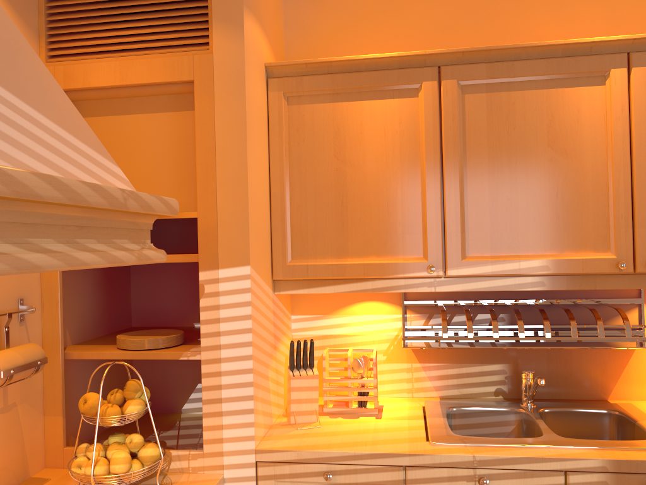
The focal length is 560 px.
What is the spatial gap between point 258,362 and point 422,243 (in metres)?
0.67

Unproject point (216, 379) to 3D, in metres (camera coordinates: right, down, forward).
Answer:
(-0.33, 0.42, 1.72)

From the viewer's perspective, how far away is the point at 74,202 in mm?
802

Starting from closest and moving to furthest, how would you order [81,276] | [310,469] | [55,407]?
[310,469], [55,407], [81,276]

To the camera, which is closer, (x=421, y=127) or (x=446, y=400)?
(x=421, y=127)

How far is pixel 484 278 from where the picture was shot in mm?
1897

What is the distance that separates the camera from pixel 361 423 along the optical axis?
192 centimetres

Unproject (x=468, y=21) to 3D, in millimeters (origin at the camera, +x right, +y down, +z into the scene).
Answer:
(572, -870, 2200)

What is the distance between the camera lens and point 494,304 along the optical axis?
217cm

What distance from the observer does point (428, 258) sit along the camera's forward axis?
6.21 ft

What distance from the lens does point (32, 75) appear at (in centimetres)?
96

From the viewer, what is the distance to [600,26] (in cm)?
213

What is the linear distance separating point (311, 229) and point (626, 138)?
1.07 meters

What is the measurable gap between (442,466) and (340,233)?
0.81 m

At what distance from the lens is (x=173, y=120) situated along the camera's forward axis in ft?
5.96

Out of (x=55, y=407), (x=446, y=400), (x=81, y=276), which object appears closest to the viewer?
(x=55, y=407)

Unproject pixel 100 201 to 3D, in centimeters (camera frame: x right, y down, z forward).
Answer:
(-35, -6, 87)

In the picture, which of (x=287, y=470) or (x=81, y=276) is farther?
(x=81, y=276)

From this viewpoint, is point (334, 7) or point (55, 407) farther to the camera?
point (334, 7)

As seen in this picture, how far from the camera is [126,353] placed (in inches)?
71.2

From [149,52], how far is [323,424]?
136cm

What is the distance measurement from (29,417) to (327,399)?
0.98 meters

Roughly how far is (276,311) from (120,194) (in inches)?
45.6
